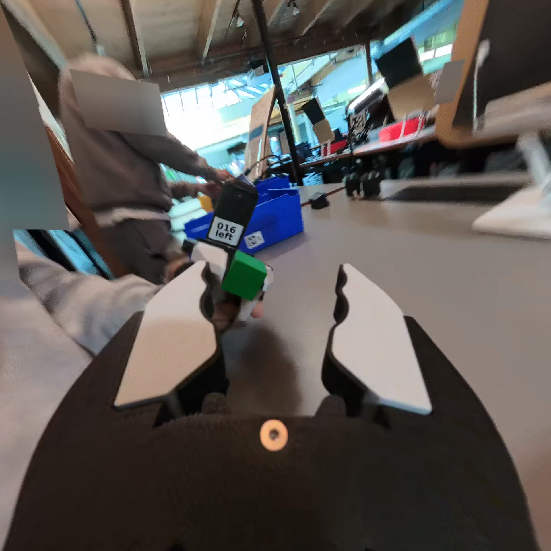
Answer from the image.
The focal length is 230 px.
The distance between the camera and pixel (2, 339) comes out to twenty-six centimetres.
Along the camera's viewing axis, pixel (525, 276) is twenty-four centimetres out.
The camera sees pixel (283, 278) at a depth of forty centimetres.
distance from pixel (2, 339) to pixel (395, 376) is roughly thirty-nine centimetres
In this photo, of pixel (395, 376) and pixel (371, 112), the one closer to the camera is pixel (395, 376).
The camera is separated from pixel (450, 29) by four hundred eighty-nine centimetres.
